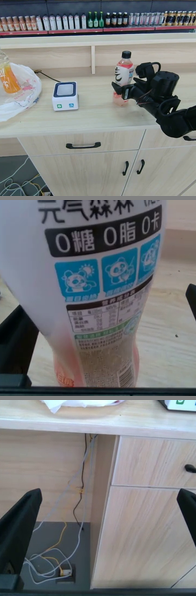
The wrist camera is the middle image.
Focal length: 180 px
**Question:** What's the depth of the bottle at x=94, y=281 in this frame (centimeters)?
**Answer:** 5.0 cm

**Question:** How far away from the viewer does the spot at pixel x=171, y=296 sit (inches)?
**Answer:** 9.6 in

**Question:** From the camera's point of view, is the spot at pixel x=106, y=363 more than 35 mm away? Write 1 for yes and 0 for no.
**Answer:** 1

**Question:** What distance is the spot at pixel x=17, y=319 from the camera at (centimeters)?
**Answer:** 9.1 cm

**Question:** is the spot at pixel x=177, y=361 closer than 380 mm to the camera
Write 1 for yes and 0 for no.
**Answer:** 1

